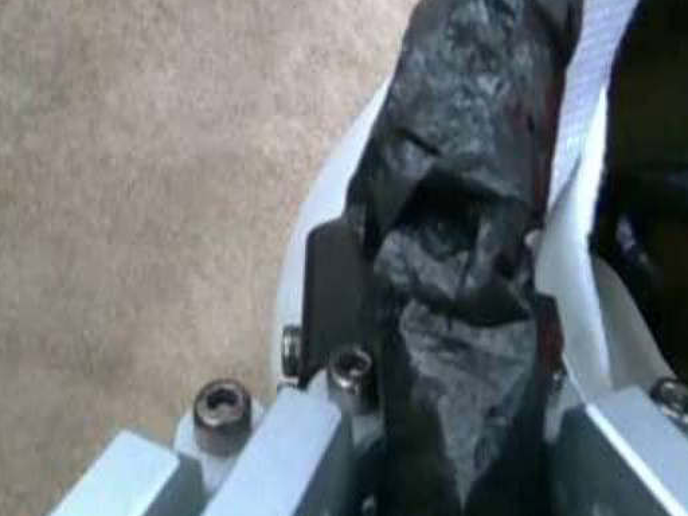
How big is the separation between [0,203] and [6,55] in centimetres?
9.7

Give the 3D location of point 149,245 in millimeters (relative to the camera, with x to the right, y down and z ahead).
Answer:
(-148, -8, 498)

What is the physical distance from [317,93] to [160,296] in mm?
211

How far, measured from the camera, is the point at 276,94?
0.59m

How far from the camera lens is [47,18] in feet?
1.72

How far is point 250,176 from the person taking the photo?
0.55 meters

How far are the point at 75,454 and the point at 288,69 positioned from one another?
0.31 metres

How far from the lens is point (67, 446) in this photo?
0.43 meters

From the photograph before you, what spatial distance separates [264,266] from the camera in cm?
53.0

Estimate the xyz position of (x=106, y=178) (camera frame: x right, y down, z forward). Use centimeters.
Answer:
(-18.3, -4.7, 50.2)

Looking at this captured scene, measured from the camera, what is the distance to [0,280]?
45.0cm

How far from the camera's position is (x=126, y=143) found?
0.52m

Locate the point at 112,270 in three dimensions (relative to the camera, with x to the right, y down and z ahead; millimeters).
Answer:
(-171, 7, 481)

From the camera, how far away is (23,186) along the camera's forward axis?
0.47m

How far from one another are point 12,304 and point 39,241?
0.130 ft

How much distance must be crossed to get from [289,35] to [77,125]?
0.680ft

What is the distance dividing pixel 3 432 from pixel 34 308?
6.5 centimetres

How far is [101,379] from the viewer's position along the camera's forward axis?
45.5 centimetres
